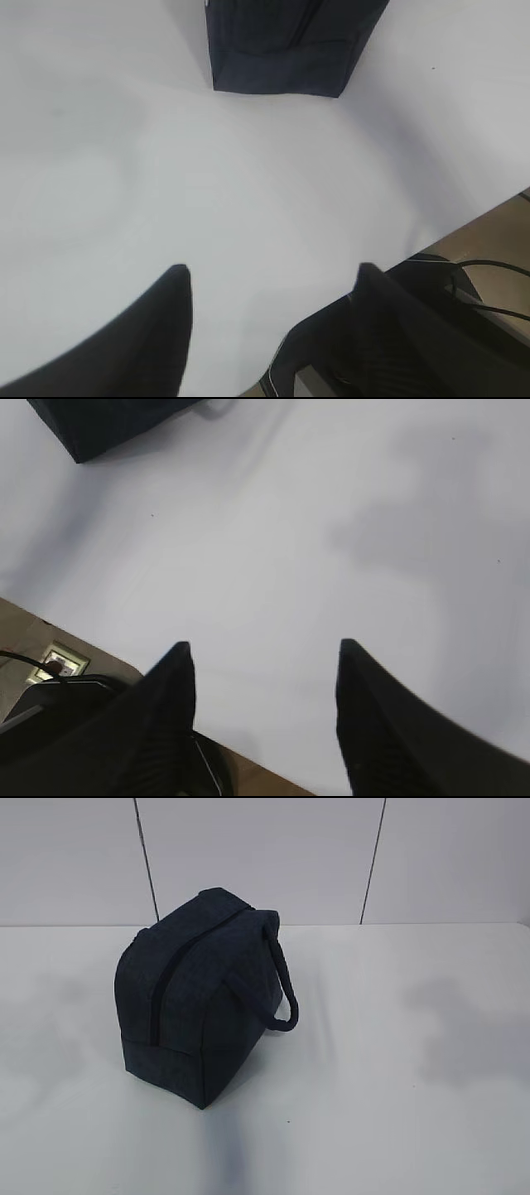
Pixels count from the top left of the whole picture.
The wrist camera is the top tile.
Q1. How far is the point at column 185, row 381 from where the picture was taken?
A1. About 33.3 cm

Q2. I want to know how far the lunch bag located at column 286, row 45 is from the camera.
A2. About 30.0 cm

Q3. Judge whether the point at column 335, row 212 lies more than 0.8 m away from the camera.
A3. Nope

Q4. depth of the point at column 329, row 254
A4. About 36.3 cm

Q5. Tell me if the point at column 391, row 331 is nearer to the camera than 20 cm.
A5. Yep

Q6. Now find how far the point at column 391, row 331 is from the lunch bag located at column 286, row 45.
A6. About 25.0 cm

